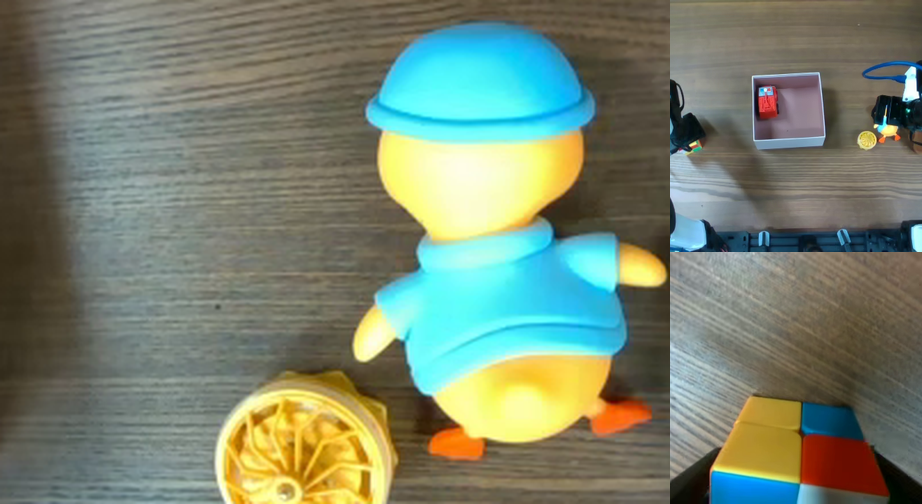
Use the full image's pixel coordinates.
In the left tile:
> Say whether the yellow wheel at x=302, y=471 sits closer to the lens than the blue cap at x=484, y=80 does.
no
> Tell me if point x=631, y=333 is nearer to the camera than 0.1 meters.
no
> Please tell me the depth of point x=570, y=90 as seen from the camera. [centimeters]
approx. 16.9 centimeters
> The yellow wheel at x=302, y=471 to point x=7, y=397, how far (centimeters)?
approx. 11.3 centimeters
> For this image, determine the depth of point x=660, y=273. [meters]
approx. 0.180 meters
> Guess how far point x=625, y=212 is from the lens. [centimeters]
approx. 20.4 centimeters
